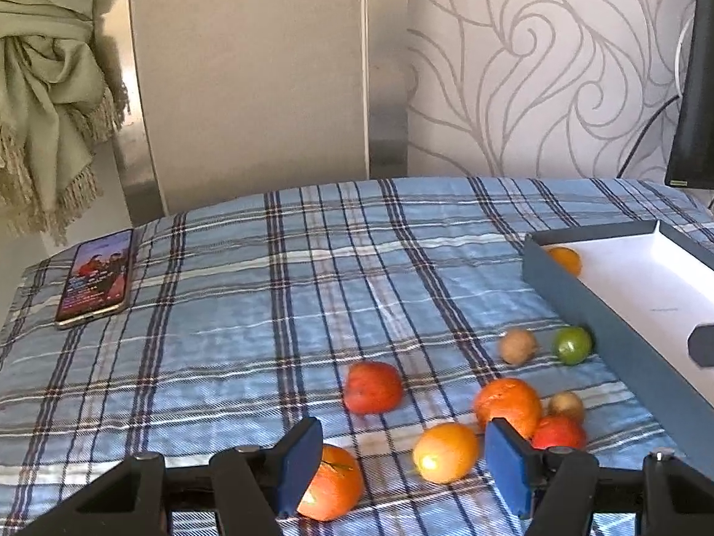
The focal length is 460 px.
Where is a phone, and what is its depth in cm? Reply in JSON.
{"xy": [96, 288], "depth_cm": 36.9}
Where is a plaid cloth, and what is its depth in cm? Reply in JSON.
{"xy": [257, 299], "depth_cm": 36.7}
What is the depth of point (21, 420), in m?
0.25
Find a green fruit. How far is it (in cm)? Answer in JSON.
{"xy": [571, 346], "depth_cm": 29.9}
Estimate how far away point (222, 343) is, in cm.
32.2
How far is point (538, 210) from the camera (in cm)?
50.5
